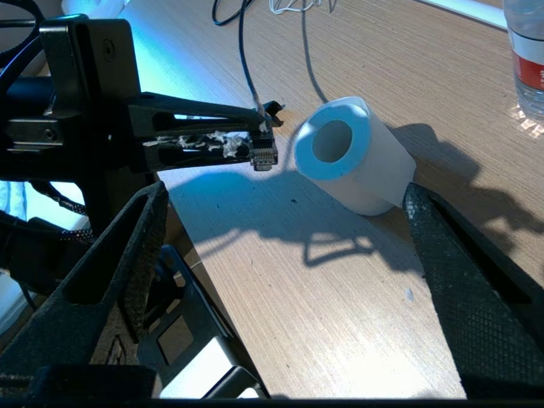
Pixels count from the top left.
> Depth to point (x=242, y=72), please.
about 0.571 m
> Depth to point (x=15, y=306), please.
about 1.234 m
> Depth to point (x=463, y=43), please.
about 0.365 m
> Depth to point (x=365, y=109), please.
about 0.292 m
